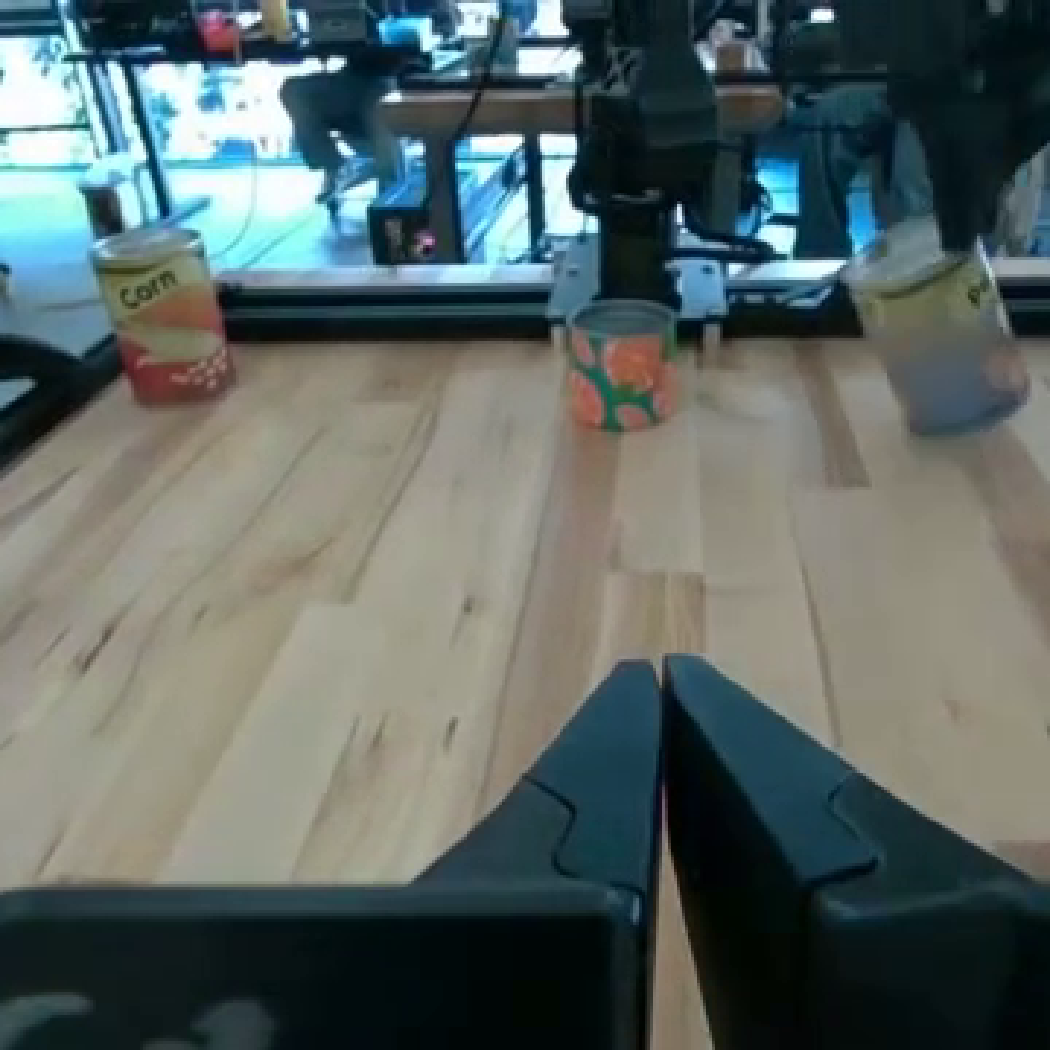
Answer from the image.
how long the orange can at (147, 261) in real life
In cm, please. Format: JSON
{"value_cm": 10.7}
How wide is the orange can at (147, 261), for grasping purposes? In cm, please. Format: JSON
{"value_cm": 6.1}
